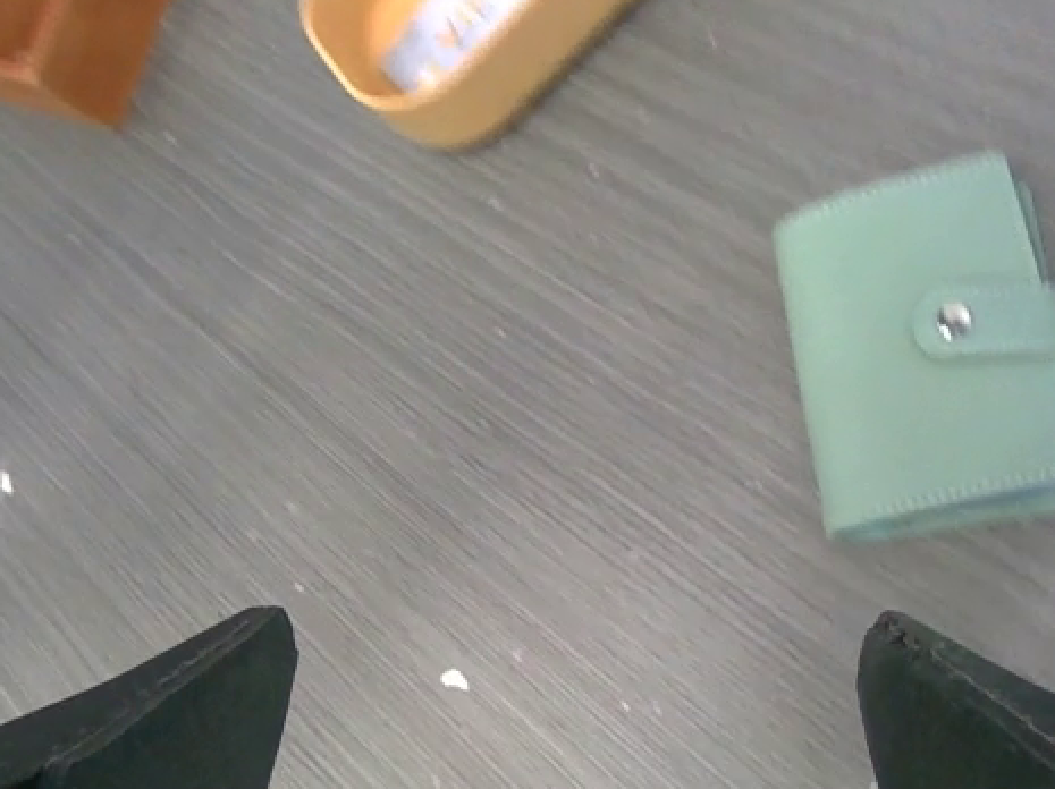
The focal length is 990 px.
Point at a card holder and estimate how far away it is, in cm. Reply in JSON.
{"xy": [929, 318], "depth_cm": 28.6}
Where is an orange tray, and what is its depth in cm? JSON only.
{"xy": [448, 109], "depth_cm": 36.7}
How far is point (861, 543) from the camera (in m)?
0.307
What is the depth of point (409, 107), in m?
0.363
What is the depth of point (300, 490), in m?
0.404
